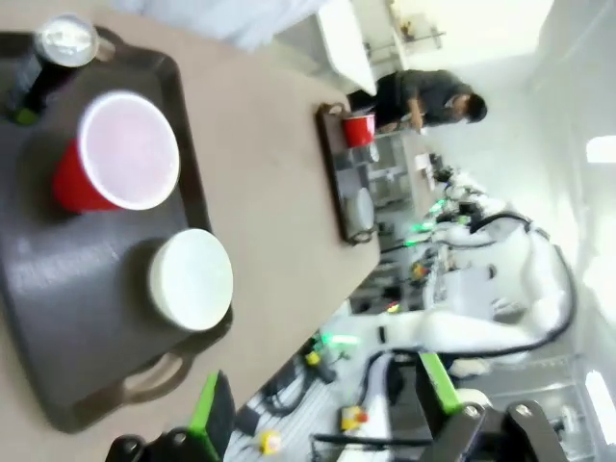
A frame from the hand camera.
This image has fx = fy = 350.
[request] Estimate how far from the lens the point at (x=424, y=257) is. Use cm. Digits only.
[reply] 241.5
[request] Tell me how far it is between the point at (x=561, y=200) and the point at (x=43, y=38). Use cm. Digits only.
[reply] 398.8
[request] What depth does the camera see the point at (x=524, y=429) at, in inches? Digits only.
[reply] 2.8
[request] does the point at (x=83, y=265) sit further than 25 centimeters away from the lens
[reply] yes
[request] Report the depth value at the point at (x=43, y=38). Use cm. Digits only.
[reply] 17.0
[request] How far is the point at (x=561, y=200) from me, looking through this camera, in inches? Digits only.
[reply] 114.2
